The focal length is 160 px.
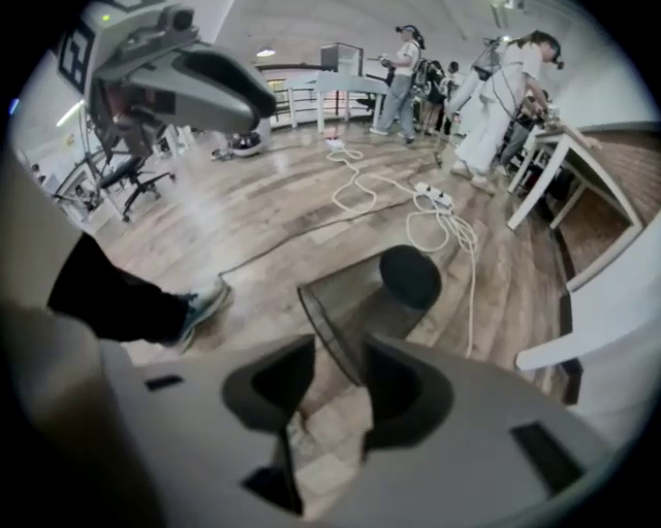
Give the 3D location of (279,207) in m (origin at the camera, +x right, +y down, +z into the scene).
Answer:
(-0.264, -0.246, 0.707)

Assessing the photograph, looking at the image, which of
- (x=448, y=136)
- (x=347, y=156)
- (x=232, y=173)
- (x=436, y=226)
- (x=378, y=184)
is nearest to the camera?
(x=436, y=226)

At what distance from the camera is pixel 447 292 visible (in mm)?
469

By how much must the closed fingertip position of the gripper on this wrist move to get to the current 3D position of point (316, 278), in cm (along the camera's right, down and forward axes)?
(-4.8, 1.3, 38.4)

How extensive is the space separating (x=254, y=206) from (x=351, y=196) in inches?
19.79

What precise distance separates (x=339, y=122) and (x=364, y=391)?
3.446 metres

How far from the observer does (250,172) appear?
96.3 centimetres

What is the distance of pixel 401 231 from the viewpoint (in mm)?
633

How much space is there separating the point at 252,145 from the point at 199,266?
4.263 ft

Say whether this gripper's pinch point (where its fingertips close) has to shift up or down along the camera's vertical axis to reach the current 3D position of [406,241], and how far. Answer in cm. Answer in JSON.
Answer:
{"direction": "up", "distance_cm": 12.1}

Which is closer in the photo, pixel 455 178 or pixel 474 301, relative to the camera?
pixel 474 301

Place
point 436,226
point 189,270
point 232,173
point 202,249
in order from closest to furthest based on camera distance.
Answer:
point 189,270
point 202,249
point 436,226
point 232,173

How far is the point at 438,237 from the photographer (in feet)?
2.029

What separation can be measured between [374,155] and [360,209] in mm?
869

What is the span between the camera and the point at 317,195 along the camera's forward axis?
772mm

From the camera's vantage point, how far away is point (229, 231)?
0.615 meters

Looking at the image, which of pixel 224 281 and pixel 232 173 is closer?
pixel 224 281

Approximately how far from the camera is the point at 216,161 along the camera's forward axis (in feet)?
3.962

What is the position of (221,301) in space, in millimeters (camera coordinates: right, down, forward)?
(-357, 138, 420)

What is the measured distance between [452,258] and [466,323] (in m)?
0.272

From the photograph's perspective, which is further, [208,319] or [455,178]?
[455,178]

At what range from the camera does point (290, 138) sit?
1507mm

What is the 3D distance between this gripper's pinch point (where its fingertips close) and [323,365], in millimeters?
328

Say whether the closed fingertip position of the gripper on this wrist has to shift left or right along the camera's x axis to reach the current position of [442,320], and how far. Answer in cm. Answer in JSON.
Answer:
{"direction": "right", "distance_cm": 35.3}

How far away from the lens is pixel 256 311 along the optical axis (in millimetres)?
424

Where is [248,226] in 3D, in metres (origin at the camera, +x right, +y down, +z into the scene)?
(-0.381, -0.144, 0.633)

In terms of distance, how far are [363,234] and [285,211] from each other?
1.220 ft
